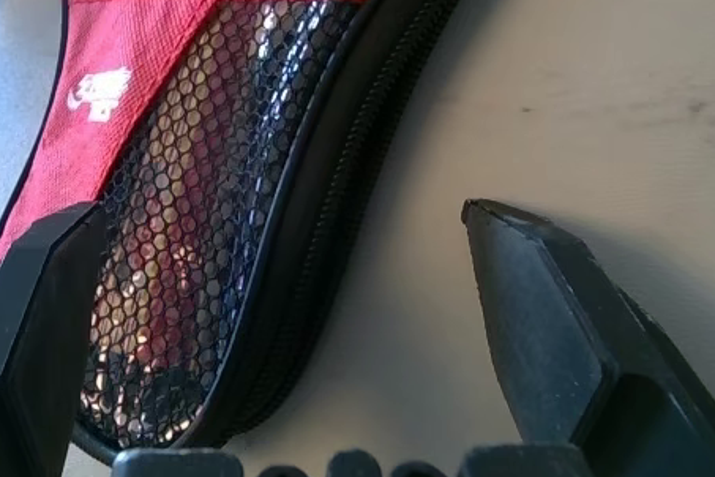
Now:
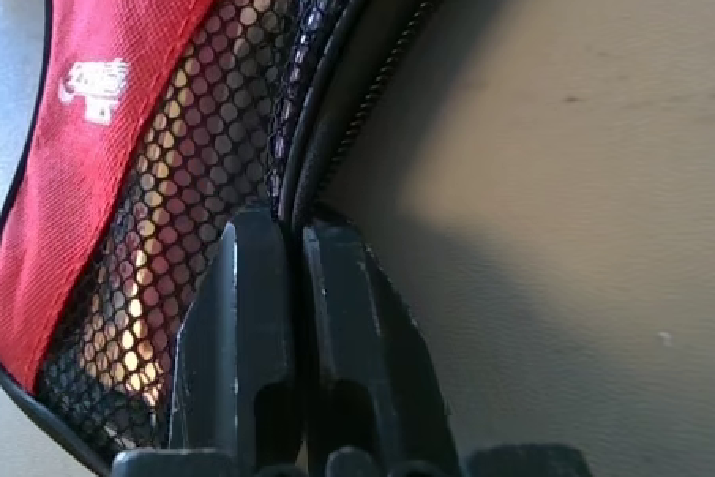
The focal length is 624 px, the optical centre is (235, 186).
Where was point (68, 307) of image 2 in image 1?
hidden
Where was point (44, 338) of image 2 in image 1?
hidden
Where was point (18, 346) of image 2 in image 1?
hidden
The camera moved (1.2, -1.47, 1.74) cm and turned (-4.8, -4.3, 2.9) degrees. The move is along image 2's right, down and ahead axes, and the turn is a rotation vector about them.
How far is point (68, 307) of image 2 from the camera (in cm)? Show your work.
Match in image 1: hidden, so can't triangulate
Depth by eye ≈ 15.0 cm
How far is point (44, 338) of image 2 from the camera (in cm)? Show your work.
Match in image 1: hidden, so can't triangulate
Depth by eye ≈ 15.3 cm
